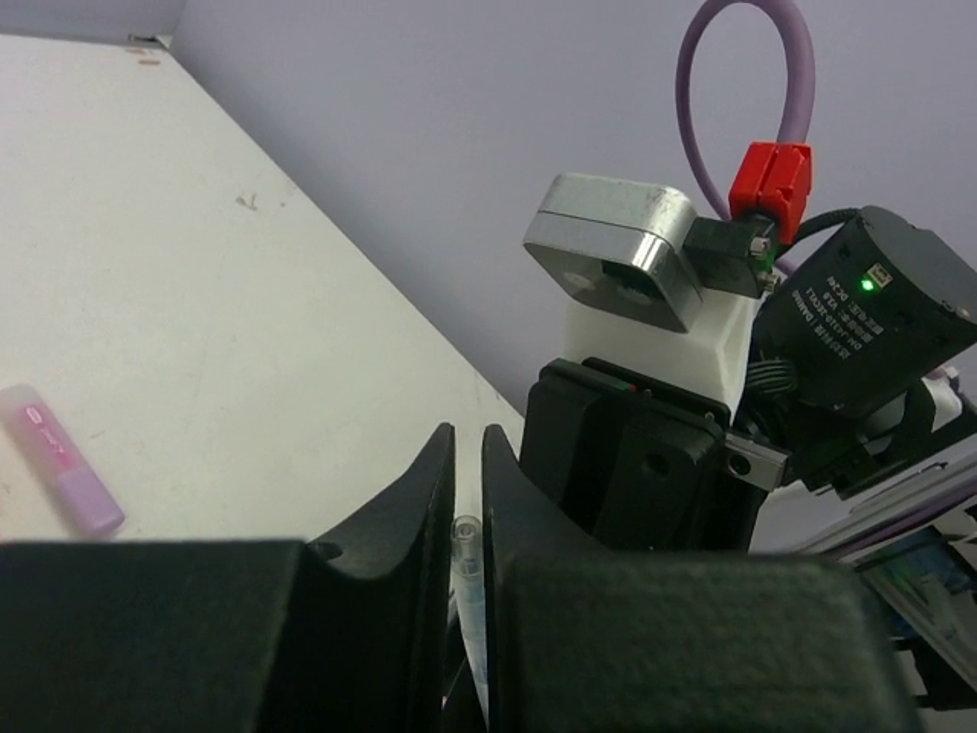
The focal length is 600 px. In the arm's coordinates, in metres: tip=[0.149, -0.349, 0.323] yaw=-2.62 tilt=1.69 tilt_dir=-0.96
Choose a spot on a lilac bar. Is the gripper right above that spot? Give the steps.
Lilac bar: pixel (60, 460)
Going straight down, the gripper lands: below the image
Error right in the image ≈ -0.115 m
Error up in the image ≈ 0.155 m
Image right, in the arm's axes = (cos(yaw), sin(yaw)) = (cos(-2.62), sin(-2.62)) = (-0.867, -0.498)
Image up, in the arm's axes = (-sin(yaw), cos(yaw)) = (0.498, -0.867)
Move = error right × image right + error up × image up = -0.115 × (-0.867, -0.498) + 0.155 × (0.498, -0.867) = (0.177, -0.077) m
Target = tip + move = (0.149, -0.349) + (0.177, -0.077) = (0.326, -0.426) m
Distance to move = √(0.177² + (-0.077)²) = 0.193 m
Lined up (within 0.02 m)? 0.193 ≥ 0.02, so no
